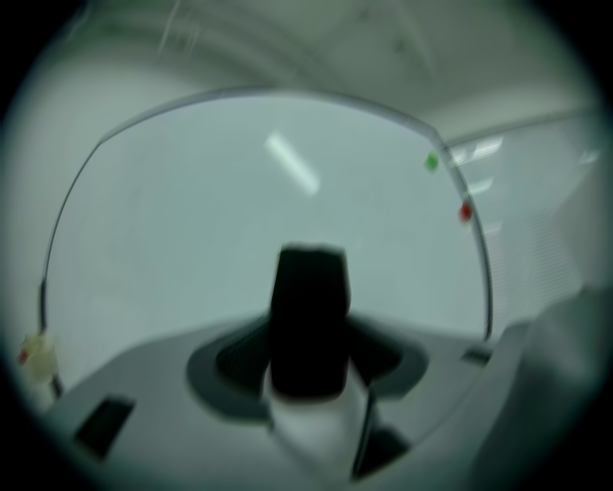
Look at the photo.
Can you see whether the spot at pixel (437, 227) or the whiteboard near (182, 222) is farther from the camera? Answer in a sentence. Between the spot at pixel (437, 227) and the whiteboard near (182, 222), the one lying at greater depth is the spot at pixel (437, 227).
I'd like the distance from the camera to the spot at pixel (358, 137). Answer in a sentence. The distance from the camera to the spot at pixel (358, 137) comes out to 0.199 meters.
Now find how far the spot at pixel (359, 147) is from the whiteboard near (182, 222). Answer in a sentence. distance from the whiteboard near (182, 222) to the spot at pixel (359, 147) is roughly 0.257 meters
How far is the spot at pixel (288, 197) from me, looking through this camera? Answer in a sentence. The range from the camera to the spot at pixel (288, 197) is 0.150 meters.
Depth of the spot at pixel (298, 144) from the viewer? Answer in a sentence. The camera sees the spot at pixel (298, 144) at a depth of 0.176 meters.
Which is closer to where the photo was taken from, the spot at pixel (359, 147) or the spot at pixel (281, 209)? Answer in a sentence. Between the spot at pixel (359, 147) and the spot at pixel (281, 209), the lens is nearest to the spot at pixel (281, 209).
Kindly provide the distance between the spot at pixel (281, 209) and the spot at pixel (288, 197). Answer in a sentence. The 3D distance between the spot at pixel (281, 209) and the spot at pixel (288, 197) comes to 0.017 meters.
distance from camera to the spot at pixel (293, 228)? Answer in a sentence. Looking through the camera, the spot at pixel (293, 228) is about 0.140 meters away.
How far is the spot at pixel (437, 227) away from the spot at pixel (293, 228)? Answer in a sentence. The distance from the spot at pixel (437, 227) to the spot at pixel (293, 228) is 0.203 meters.
